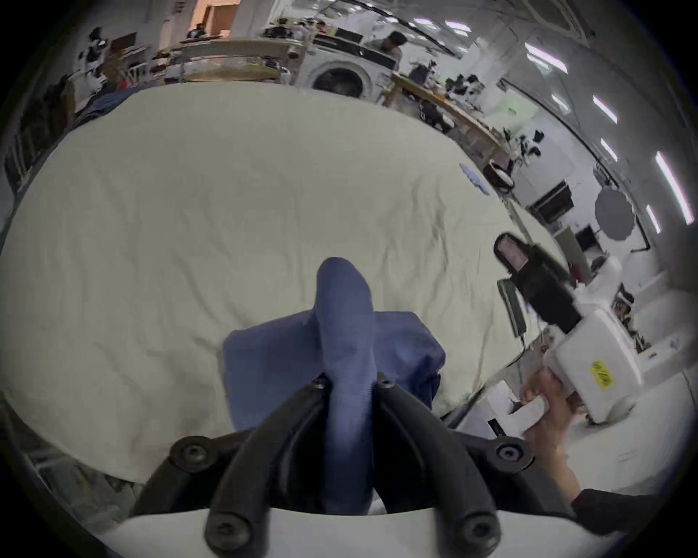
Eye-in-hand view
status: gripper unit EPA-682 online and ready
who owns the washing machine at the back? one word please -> unknown
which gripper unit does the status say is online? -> unit EPA-682
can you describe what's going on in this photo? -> a black two-fingered gripper is holding a piece of blue fabric over a big table covered with a pale, wrinkled cloth. on the right, someone's hand is on a white and black device. the background is a busy room with a front-loading washing machine, cluttered tables and bright ceiling lights.
What's the depth of the spot at (331, 148) in this frame? Use metres. -> 0.419 metres
